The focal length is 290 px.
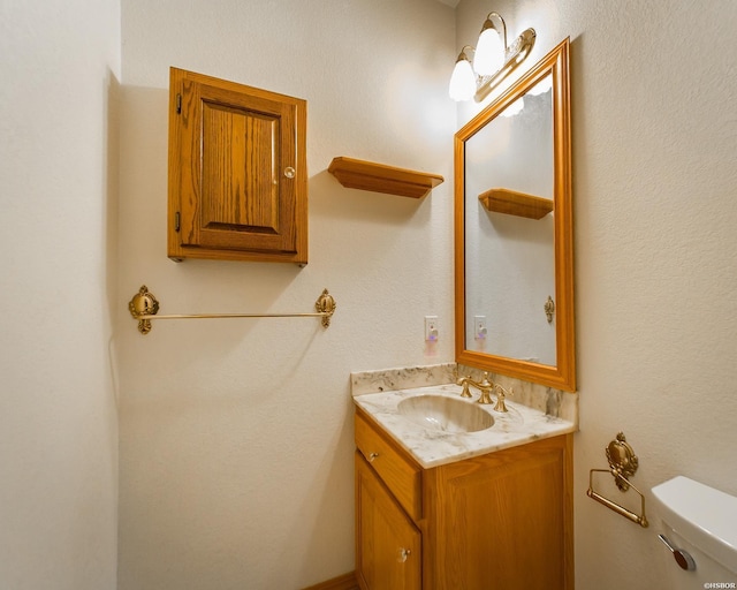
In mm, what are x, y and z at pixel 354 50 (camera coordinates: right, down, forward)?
(-62, -1046, 1222)

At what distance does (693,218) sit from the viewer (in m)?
0.65

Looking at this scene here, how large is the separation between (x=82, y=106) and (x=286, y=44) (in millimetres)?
769

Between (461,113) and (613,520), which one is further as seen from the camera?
(461,113)

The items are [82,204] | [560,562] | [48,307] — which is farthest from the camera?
[560,562]

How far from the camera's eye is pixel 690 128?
65 centimetres

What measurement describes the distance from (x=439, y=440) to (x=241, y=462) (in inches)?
29.1

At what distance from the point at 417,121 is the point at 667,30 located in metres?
0.82

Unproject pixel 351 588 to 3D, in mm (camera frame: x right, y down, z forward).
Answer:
(-69, 1214, 1184)

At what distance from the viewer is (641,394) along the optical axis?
743mm

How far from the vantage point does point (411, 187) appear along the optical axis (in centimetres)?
121

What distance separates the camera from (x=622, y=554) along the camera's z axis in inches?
30.4

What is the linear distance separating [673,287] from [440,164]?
0.99 metres

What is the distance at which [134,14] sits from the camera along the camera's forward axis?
0.93 metres

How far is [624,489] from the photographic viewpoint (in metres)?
0.77

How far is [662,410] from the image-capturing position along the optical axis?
70 cm

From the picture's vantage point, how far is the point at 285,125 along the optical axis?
0.96 m

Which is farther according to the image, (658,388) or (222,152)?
(222,152)

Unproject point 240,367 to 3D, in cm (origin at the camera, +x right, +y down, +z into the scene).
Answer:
(-47, 26, 105)

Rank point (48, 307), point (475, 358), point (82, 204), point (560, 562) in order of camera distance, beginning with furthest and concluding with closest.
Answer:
point (475, 358) → point (560, 562) → point (82, 204) → point (48, 307)

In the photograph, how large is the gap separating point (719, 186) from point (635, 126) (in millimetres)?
257

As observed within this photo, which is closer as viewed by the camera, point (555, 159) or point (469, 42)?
point (555, 159)

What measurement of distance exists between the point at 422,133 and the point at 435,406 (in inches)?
48.3
